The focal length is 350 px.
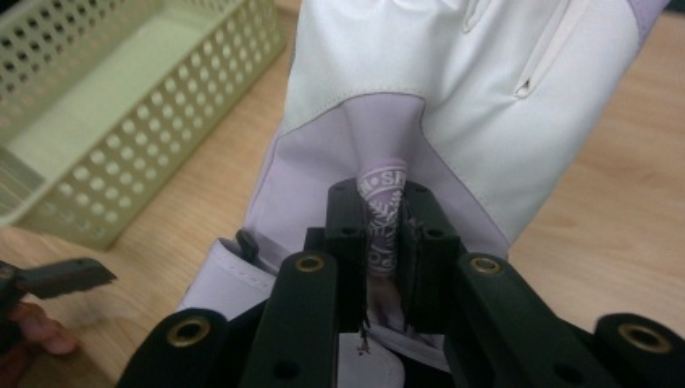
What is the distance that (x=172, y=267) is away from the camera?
0.898 feet

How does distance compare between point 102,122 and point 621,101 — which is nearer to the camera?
point 621,101

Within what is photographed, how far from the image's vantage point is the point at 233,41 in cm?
30.5

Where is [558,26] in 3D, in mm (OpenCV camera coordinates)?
(63, -48, 101)

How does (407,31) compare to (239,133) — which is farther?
(239,133)

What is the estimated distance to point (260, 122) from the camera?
0.331 metres

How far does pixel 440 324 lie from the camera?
0.261ft

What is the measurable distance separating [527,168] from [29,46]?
455 mm

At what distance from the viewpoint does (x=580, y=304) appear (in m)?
0.224

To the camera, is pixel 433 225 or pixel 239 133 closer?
pixel 433 225

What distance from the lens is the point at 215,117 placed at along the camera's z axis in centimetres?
32.8

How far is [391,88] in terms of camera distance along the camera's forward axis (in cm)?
9.4

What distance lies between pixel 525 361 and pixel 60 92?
485 millimetres

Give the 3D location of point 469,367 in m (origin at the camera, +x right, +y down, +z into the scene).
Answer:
(0.024, 0.033, 0.065)

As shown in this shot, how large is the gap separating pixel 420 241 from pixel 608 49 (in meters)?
0.085

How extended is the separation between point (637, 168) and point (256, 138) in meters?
0.309

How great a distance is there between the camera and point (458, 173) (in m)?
0.113

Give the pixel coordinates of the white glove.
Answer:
(451, 89)
